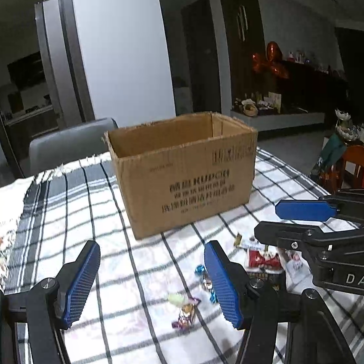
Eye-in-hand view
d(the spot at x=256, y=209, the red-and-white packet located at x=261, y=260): 13.5 centimeters.
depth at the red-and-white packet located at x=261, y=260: 25.9 centimeters.
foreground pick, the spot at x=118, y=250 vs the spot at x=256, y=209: The spot at x=118, y=250.
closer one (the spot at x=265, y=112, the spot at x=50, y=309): The spot at x=50, y=309.
